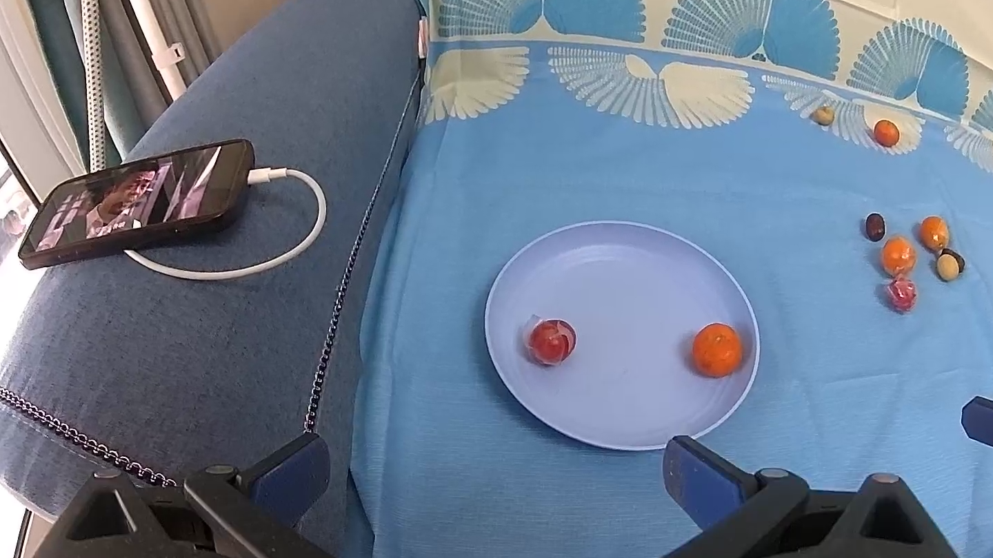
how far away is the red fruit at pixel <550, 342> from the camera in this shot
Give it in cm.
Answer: 34.7 cm
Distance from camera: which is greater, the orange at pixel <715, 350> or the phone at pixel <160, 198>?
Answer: The orange
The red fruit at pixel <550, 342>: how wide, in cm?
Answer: 3.3 cm
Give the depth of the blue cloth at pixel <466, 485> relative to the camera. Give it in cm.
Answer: 30.9 cm
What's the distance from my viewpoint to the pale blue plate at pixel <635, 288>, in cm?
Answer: 39.5 cm
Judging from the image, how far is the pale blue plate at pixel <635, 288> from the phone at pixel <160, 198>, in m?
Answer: 0.341 m
